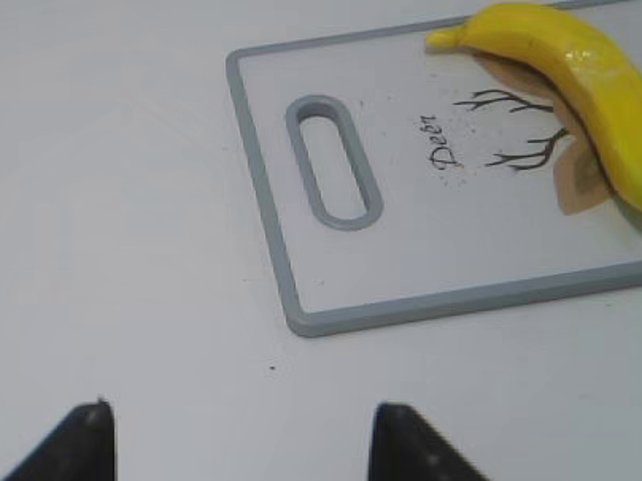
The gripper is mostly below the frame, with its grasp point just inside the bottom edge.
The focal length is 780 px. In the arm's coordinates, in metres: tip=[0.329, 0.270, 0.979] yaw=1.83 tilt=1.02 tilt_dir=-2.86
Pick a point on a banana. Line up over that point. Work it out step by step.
Banana: at (560, 45)
Where the gripper would land: below the image
Gap right in the image ≈ 0.186 m
Gap up in the image ≈ 0.338 m
Image right, in the arm's axes = (cos(yaw), sin(yaw)) = (cos(1.83), sin(1.83)) = (-0.256, 0.967)
Image up, in the arm's axes = (-sin(yaw), cos(yaw)) = (-0.967, -0.256)
Move = gap right × image right + gap up × image up = 0.186 × (-0.256, 0.967) + 0.338 × (-0.967, -0.256) = (-0.374, 0.093) m
Goal = tip + move = (0.329, 0.270) + (-0.374, 0.093) = (-0.045, 0.363) m
Length of the move = √((-0.374)² + 0.093²) = 0.385 m
Lined up to begin with (within 0.02 m)? 0.385 ≥ 0.02, so no
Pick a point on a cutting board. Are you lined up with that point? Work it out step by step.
Cutting board: at (461, 199)
Where the gripper would land: below the image
Gap right in the image ≈ 0.118 m
Gap up in the image ≈ 0.244 m
Image right, in the arm's axes = (cos(yaw), sin(yaw)) = (cos(1.83), sin(1.83)) = (-0.256, 0.967)
Image up, in the arm's axes = (-sin(yaw), cos(yaw)) = (-0.967, -0.256)
Move = gap right × image right + gap up × image up = 0.118 × (-0.256, 0.967) + 0.244 × (-0.967, -0.256) = (-0.266, 0.052) m
Goal = tip + move = (0.329, 0.270) + (-0.266, 0.052) = (0.063, 0.322) m
Length of the move = √((-0.266)² + 0.052²) = 0.271 m
Lined up (within 0.02 m)? 0.271 ≥ 0.02, so no
